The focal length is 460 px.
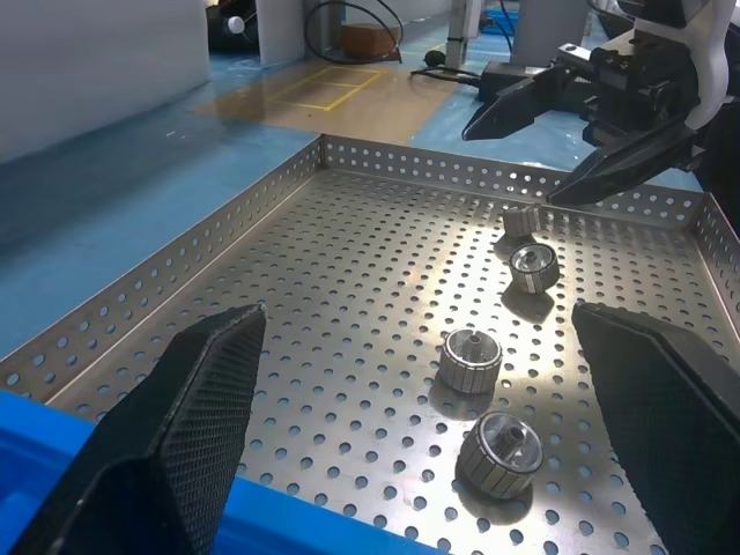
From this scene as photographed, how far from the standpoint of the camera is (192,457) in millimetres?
66

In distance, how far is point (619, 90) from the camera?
241mm

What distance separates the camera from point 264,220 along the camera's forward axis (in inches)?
16.91

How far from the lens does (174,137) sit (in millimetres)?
602

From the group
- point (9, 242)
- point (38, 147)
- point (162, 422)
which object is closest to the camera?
point (162, 422)

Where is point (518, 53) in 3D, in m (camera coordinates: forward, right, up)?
(0.819, 0.273, 0.420)

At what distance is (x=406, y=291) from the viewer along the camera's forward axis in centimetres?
34.5

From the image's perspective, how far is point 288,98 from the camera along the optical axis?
0.76m

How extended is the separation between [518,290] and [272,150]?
0.37 m

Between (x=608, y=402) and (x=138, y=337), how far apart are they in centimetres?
29.3

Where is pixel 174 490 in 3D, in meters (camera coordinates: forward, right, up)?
(0.061, -0.027, -0.028)

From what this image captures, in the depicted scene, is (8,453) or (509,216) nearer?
(8,453)

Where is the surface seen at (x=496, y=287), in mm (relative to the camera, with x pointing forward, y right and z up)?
(351, 98, -4)

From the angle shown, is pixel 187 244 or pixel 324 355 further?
pixel 187 244

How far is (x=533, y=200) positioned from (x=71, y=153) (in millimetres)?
549

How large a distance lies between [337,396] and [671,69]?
0.25 metres

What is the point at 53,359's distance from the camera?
259mm

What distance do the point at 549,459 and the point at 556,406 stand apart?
36 mm

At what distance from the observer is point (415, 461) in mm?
230

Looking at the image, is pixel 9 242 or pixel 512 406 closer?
pixel 512 406

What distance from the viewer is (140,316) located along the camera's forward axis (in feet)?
1.02

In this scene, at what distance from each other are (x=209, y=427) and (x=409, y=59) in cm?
113.2

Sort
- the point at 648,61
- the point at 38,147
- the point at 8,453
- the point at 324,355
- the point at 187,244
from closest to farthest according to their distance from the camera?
the point at 8,453 → the point at 648,61 → the point at 324,355 → the point at 187,244 → the point at 38,147
